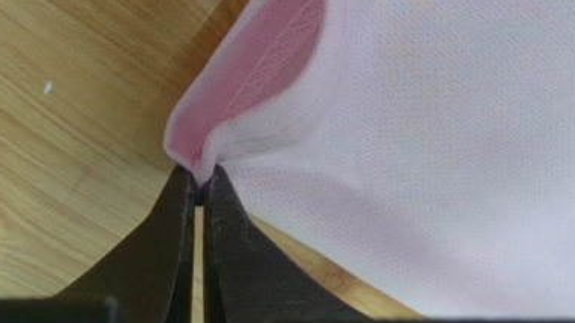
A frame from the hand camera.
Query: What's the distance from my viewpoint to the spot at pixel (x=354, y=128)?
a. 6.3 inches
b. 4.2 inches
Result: a. 6.3 inches
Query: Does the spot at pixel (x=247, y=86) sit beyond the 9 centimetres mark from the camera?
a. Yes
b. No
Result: a. Yes
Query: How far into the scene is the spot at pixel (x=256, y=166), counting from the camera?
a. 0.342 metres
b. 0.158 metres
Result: b. 0.158 metres
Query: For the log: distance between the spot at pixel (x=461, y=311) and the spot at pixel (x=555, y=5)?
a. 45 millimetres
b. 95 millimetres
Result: b. 95 millimetres
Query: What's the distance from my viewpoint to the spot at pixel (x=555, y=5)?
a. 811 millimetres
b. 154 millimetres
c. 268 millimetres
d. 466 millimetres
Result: b. 154 millimetres
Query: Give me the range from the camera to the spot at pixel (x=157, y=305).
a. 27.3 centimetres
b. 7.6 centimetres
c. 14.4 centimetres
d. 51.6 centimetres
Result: b. 7.6 centimetres
